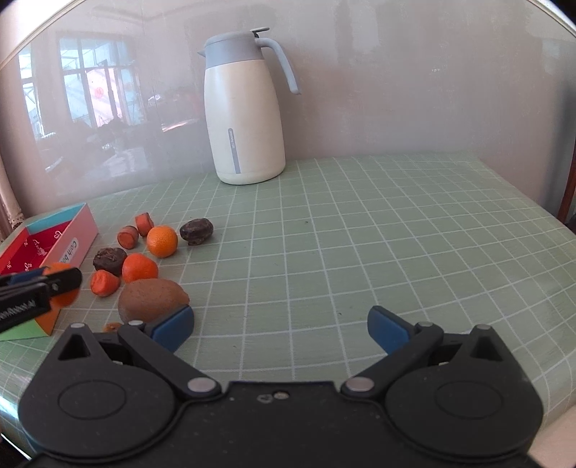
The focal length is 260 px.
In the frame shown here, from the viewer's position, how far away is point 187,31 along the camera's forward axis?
1.273 feet

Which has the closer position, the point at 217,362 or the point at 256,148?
the point at 217,362

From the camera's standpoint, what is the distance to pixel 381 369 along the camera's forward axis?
6.1 centimetres

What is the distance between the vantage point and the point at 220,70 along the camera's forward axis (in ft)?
1.152

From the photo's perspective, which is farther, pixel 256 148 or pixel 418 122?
pixel 418 122

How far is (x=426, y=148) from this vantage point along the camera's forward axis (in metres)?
0.526

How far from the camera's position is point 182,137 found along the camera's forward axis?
518 mm

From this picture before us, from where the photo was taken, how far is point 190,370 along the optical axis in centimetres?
6.1

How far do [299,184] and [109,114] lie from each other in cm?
47.4

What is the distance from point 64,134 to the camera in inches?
18.81

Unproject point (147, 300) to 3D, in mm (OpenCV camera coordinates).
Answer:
(-105, 44, 187)

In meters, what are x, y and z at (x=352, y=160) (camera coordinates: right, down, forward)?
(0.137, -0.165, 0.496)

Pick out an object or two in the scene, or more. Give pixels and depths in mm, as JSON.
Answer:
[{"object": "red box", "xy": [74, 245], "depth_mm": 308}, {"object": "brown kiwi", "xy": [151, 299], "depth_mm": 188}]

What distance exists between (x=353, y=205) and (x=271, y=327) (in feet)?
0.708

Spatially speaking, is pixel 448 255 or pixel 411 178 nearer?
pixel 448 255

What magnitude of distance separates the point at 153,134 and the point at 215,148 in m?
0.202

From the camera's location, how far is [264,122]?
401mm

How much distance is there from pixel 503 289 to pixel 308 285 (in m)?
0.196
